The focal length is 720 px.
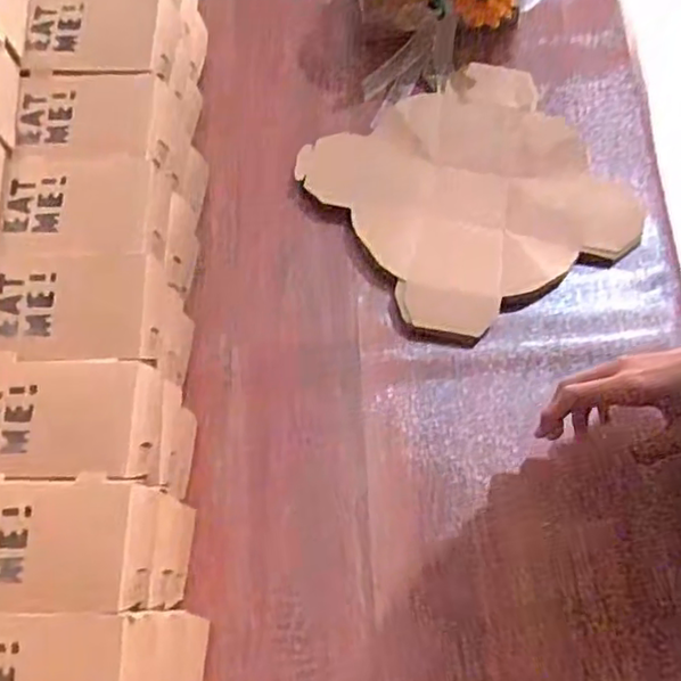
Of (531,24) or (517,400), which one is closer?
(517,400)

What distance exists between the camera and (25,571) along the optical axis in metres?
0.514

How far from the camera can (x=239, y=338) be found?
760mm

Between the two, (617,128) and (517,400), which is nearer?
(517,400)

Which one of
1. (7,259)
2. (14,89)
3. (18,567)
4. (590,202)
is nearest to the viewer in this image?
(18,567)

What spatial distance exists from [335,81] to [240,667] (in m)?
0.623

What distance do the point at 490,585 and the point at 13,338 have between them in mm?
467

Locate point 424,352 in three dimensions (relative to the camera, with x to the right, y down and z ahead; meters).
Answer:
(0.083, 0.012, 0.718)

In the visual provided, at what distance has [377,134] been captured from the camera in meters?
0.780

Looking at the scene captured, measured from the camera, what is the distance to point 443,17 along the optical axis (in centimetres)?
75.6

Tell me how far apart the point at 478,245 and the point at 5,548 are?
514 mm

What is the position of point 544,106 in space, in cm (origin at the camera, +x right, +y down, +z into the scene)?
(22.9, -26.2, 80.6)

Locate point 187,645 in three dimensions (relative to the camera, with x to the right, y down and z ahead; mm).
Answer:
(-125, 248, 587)

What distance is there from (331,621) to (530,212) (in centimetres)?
45.7

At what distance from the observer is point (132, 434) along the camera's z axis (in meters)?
0.560

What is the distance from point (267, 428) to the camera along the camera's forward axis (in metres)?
0.718

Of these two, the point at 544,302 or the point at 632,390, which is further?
the point at 544,302

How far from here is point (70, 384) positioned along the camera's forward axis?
56.2 cm

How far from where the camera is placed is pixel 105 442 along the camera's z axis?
21.69 inches

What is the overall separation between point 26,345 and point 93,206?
0.135 metres

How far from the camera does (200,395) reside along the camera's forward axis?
0.729 metres

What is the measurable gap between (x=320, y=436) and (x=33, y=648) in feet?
1.034

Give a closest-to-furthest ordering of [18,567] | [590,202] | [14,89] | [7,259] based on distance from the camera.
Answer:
[18,567]
[7,259]
[14,89]
[590,202]
